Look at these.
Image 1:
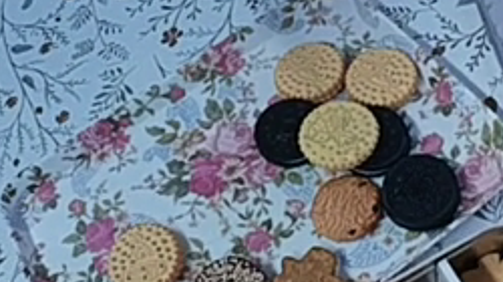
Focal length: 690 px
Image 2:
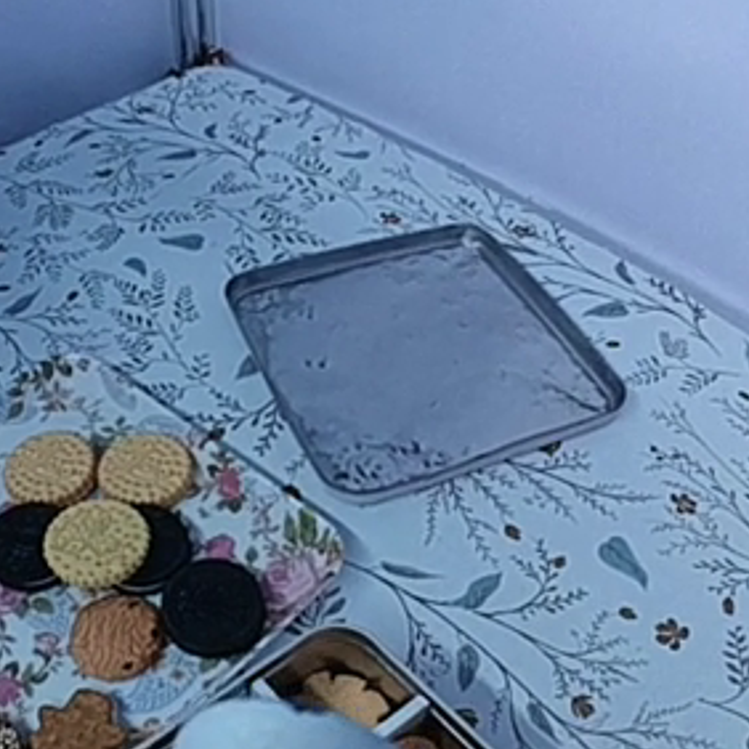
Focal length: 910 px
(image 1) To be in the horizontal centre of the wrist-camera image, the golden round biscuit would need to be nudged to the left.
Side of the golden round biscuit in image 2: left.
